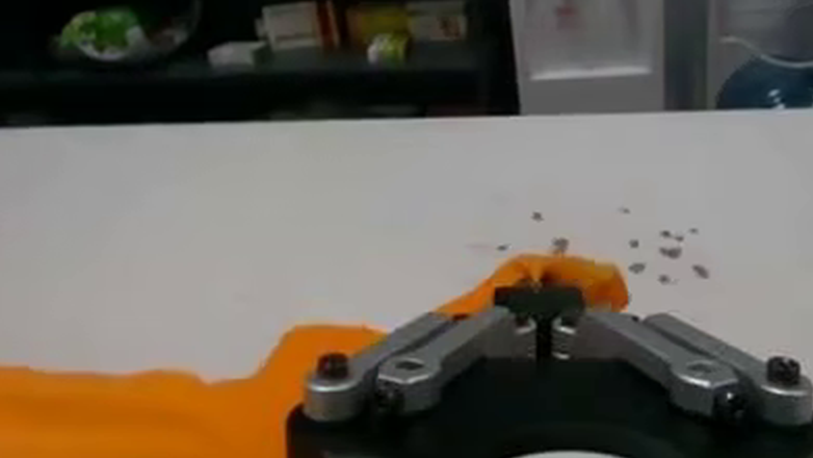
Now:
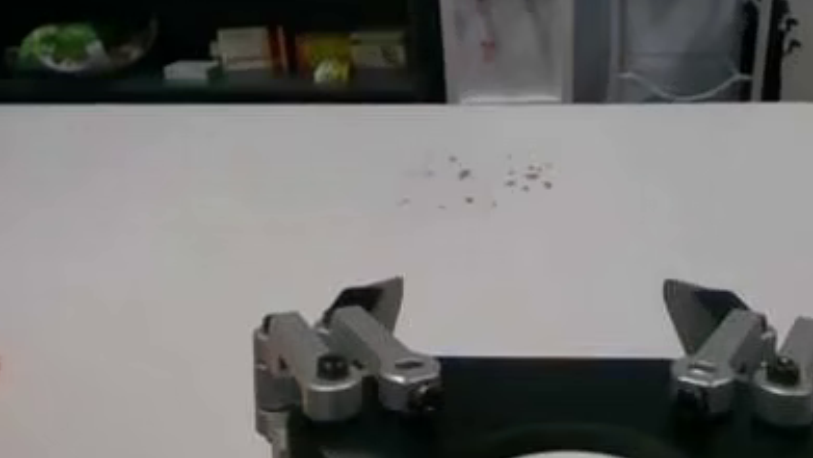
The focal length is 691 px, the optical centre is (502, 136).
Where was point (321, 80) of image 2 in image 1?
[375, 58]
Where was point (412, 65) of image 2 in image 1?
[475, 37]
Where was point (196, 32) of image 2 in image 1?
[241, 9]
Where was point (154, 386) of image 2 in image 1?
out of view
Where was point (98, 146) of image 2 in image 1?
[47, 196]
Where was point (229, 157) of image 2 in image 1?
[214, 214]
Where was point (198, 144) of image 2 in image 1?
[176, 191]
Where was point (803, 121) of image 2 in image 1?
out of view
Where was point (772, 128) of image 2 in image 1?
out of view
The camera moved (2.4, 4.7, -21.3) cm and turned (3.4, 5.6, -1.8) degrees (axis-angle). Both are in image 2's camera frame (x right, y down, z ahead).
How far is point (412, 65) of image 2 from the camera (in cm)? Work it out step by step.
Same point in image 1: (475, 37)
Lens distortion: small
Corrected for the turn = (475, 37) rotated by (-3.4, -5.6, 1.8) degrees = (410, 76)
Disparity in y = 76 - 65 = 11 px
Pixels from centre = 76 - 136 = -60 px
Depth = (focal length * move down - pixels from centre * move ahead) / disparity = (691 * 4.7 - (-60) * (-21.3)) / 11 = (3247.7 - 1278) / 11 = 1969.7 / 11 = 179.1 cm
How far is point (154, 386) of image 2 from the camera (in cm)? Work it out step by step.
Same point in image 1: out of view, so can't triangulate
Depth by eye ≈ 35.9 cm
